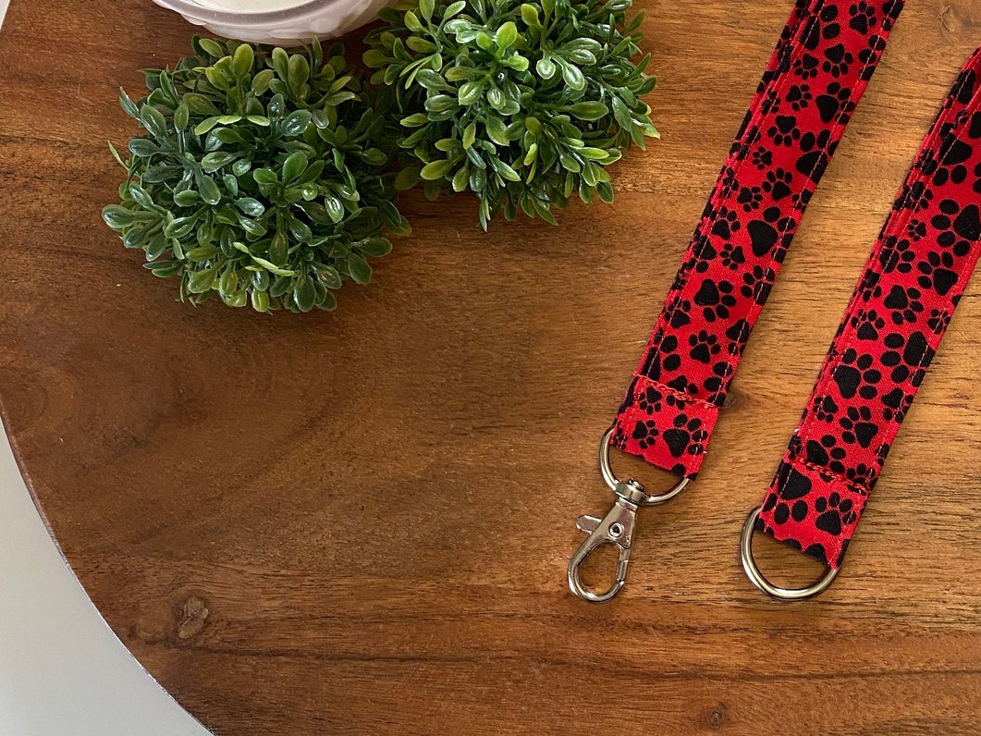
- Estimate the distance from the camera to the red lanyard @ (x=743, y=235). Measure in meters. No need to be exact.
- The red lanyard @ (x=743, y=235) lies at roughly 0.46 m from the camera.
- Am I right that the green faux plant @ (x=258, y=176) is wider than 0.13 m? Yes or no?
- No
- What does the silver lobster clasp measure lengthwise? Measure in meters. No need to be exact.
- The real-world length of the silver lobster clasp comes to approximately 0.04 m.
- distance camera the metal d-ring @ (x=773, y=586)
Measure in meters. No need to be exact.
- From where the picture was taken, the metal d-ring @ (x=773, y=586) is about 0.45 m away.
